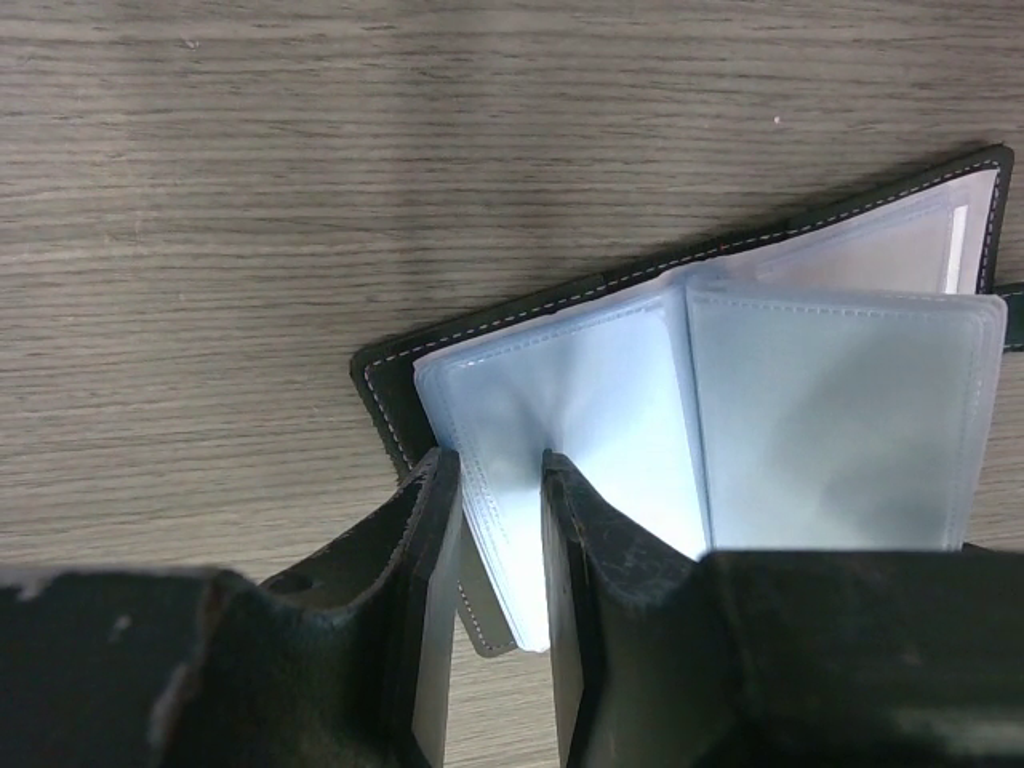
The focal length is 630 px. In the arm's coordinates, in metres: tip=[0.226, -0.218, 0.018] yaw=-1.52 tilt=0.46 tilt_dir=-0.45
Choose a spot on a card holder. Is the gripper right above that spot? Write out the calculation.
Card holder: at (976, 176)
Going straight down, the gripper lands at: (499, 464)
Error right in the image ~ 0.112 m
Error up in the image ~ 0.062 m
Image right, in the arm's axes = (cos(yaw), sin(yaw)) = (cos(-1.52), sin(-1.52)) = (0.051, -0.999)
Image up, in the arm's axes = (-sin(yaw), cos(yaw)) = (0.999, 0.051)
Move = error right * image right + error up * image up = 0.112 * (0.051, -0.999) + 0.062 * (0.999, 0.051) = (0.068, -0.109) m
Target = tip + move = (0.226, -0.218) + (0.068, -0.109) = (0.294, -0.327) m
Distance to move = sqrt(0.068**2 + (-0.109)**2) = 0.128 m
Lined up (within 0.02 m)? 0.128 >= 0.02, so no
